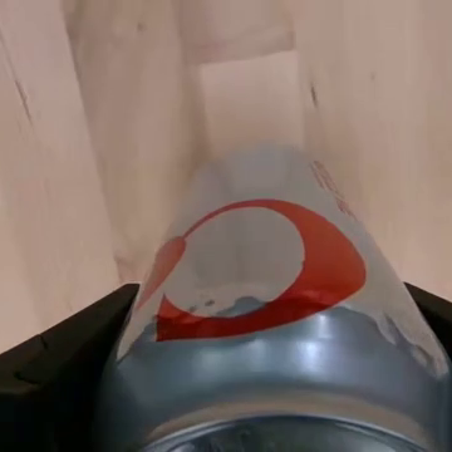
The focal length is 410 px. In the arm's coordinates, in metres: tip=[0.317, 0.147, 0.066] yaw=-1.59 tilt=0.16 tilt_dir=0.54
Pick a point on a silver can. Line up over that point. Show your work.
Silver can: pixel (280, 357)
Going straight down, the gripper lands at: (269, 232)
Error right in the image ≈ 0.001 m
Error up in the image ≈ 0.014 m (measured in the arm's xy plane; from this camera angle, the point appears below the landing spot)
Image right, in the arm's axes = (cos(yaw), sin(yaw)) = (cos(-1.59), sin(-1.59)) = (-0.019, -1.000)
Image up, in the arm's axes = (-sin(yaw), cos(yaw)) = (1.000, -0.019)
Move = error right · image right + error up · image up = 0.001 · (-0.019, -1.000) + 0.014 · (1.000, -0.019) = (0.014, -0.001) m
Goal = tip + move = (0.317, 0.147) + (0.014, -0.001) = (0.331, 0.146) m
Distance to move = √(0.014² + (-0.001)²) = 0.014 m
Lined up before the move (within 0.02 m)? 0.014 < 0.02, so yes
